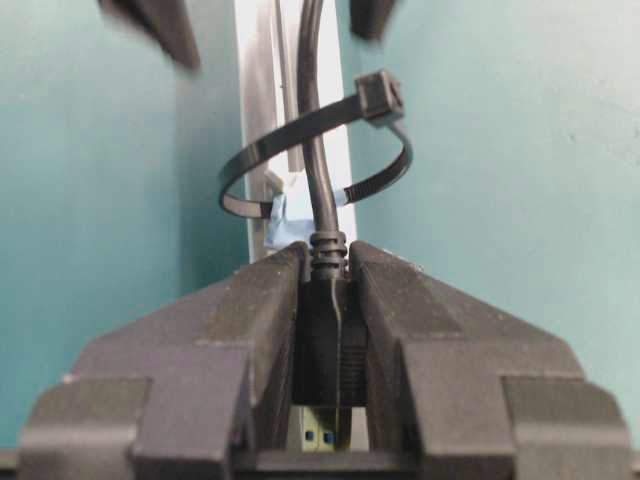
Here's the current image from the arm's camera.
Tell me how far into the scene the silver frame bar at x=261, y=119 sits, measured from the camera.
A: 11.1 centimeters
B: 6.2 centimeters
C: 19.7 centimeters
D: 3.5 centimeters
C
How far is the surface at x=423, y=404 from the silver frame bar at x=261, y=119?
A: 24.8 centimeters
B: 14.2 centimeters
B
By how much does the camera's distance to the surface at x=288, y=260 exceed its distance to the surface at x=478, y=373?
A: 5.7 centimeters
B: 3.5 centimeters
A
Give me the depth of the surface at x=393, y=245.
A: 12.2 centimeters
B: 4.5 centimeters
C: 20.1 centimeters
D: 7.4 centimeters
C
Estimate the camera's range to the surface at x=83, y=88.
A: 60.6 centimeters
B: 35.3 centimeters
C: 20.5 centimeters
D: 104.1 centimeters
C
